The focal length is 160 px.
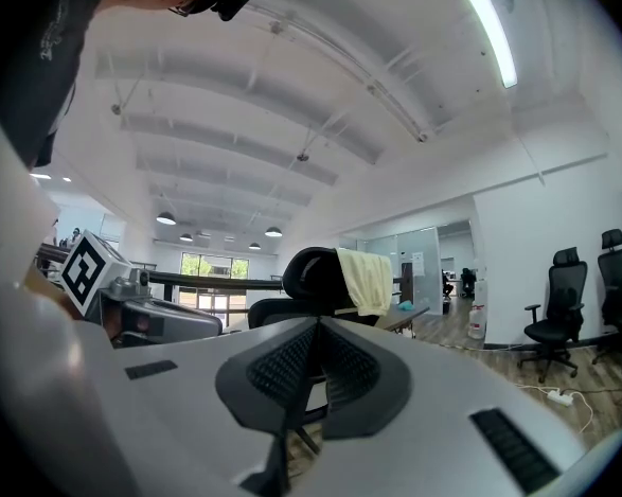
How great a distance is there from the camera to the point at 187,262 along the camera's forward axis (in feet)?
17.046

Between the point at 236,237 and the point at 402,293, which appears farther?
the point at 236,237

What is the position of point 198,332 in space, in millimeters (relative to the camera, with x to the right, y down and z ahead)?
(-121, 90, 144)

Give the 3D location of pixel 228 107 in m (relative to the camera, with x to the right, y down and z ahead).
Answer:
(-1.458, -2.358, 2.002)

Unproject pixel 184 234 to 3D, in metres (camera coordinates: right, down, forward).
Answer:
(-4.842, -0.469, 5.309)

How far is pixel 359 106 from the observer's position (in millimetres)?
1909

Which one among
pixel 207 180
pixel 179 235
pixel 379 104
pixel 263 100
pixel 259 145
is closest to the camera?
pixel 379 104

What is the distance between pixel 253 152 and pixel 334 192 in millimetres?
2377

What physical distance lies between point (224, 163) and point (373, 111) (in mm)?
3444

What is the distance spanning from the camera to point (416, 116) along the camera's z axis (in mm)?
1684

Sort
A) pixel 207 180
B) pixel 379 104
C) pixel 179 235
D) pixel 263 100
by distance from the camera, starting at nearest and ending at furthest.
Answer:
1. pixel 379 104
2. pixel 263 100
3. pixel 207 180
4. pixel 179 235

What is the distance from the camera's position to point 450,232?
3186 mm

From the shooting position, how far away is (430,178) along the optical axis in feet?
6.959

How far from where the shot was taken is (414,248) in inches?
156.64

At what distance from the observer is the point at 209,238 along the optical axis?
18.540ft

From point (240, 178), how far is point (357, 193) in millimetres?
3165

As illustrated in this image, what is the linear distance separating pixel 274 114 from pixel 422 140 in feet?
8.638

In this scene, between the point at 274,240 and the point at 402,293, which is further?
the point at 274,240

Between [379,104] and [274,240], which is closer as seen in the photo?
[379,104]

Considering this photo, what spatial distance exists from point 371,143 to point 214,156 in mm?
3488

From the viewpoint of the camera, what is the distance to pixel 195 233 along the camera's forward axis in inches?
216.37

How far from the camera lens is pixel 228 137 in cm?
267.8

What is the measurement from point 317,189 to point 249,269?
3.701 metres
